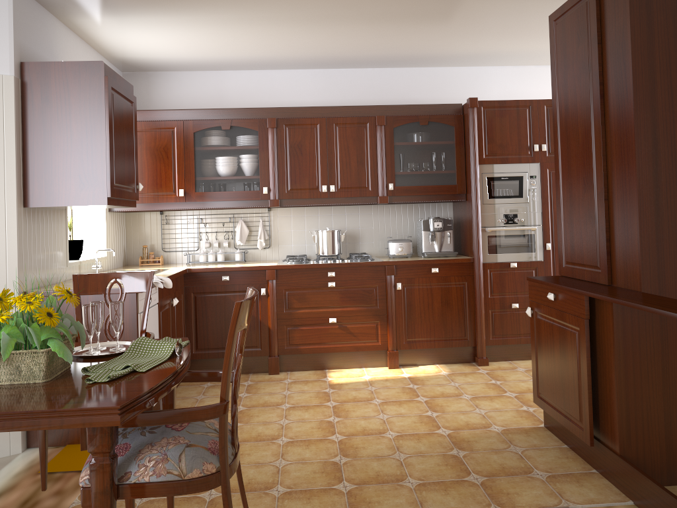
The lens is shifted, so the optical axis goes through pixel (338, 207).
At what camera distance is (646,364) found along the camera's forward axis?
2.40m

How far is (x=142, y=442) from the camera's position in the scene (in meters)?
1.49

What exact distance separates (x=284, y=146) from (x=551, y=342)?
2507 mm

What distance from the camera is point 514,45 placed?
4.55 meters

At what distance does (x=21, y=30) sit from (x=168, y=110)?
1434 millimetres

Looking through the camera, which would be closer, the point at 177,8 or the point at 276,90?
the point at 177,8

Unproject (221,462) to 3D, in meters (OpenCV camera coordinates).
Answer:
(-0.30, 0.65, 1.49)

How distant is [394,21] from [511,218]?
176 centimetres

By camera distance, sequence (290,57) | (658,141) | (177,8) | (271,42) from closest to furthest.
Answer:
(658,141)
(177,8)
(271,42)
(290,57)

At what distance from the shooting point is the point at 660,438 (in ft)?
7.86

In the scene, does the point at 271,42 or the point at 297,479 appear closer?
the point at 297,479

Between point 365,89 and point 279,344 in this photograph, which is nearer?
point 279,344

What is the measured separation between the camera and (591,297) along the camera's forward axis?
258cm

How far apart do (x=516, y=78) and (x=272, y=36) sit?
2.28 m

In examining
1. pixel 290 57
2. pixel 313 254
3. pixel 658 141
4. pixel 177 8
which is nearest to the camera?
pixel 658 141

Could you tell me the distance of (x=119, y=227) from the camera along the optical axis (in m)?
4.75

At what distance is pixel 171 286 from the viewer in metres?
3.52

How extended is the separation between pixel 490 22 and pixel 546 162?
4.02 feet

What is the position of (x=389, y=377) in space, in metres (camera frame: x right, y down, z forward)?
(0.37, 1.21, 4.17)

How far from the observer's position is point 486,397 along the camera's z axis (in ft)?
12.0

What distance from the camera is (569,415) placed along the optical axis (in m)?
2.70

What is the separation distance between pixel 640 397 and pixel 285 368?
2637 millimetres

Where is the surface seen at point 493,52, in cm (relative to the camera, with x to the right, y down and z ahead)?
(125, -125, 471)
